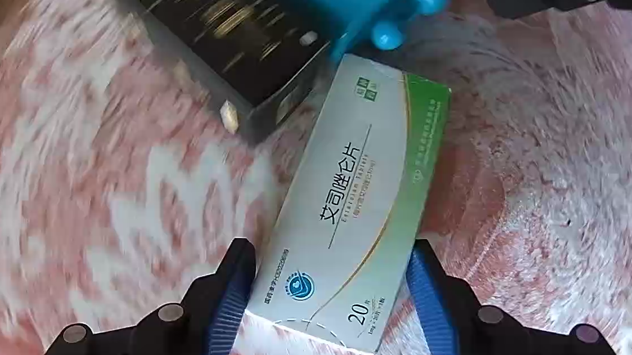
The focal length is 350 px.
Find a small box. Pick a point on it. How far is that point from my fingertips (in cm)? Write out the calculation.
Where the fingertips would meet: pixel (328, 247), depth ≈ 13.1 cm
Small box: pixel (335, 254), depth ≈ 11.4 cm
Ahead = object depth - fingertip depth = 11.4 - 13.1 = -1.7 cm
Right of the fingertips ≈ 0.3 cm
Down from the fingertips ≈ -0.2 cm
Straight-line distance = sqrt(ahead^2 + right^2 + down^2) = sqrt((-1.7)^2 + 0.3^2 + (-0.2)^2) = 1.7 cm
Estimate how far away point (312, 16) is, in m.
0.12
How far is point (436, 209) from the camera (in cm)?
13.9
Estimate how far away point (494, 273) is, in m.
0.14
